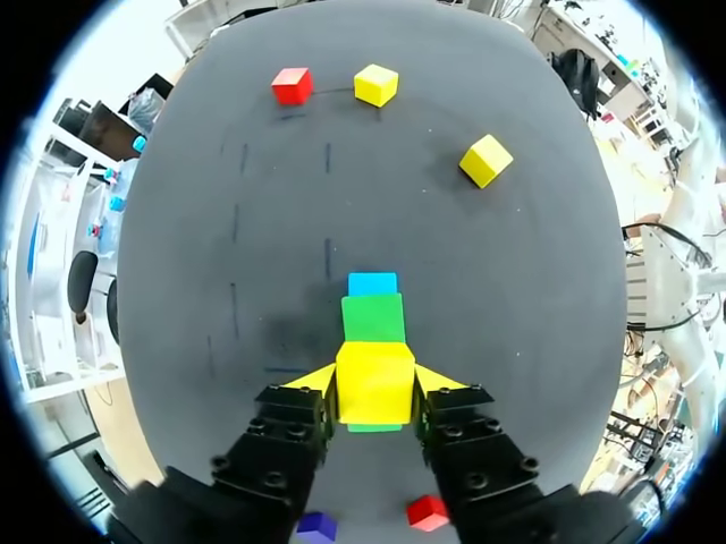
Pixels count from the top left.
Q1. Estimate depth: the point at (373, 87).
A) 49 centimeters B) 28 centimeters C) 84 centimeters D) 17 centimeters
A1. D

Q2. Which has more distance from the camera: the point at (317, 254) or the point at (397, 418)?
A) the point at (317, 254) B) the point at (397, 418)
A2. A

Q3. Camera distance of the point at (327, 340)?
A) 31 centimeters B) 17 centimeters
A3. B

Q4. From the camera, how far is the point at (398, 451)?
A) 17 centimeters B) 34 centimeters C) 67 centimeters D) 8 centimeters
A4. A

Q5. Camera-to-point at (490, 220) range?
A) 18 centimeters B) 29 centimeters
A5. A

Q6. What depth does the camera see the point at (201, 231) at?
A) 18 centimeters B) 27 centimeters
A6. A

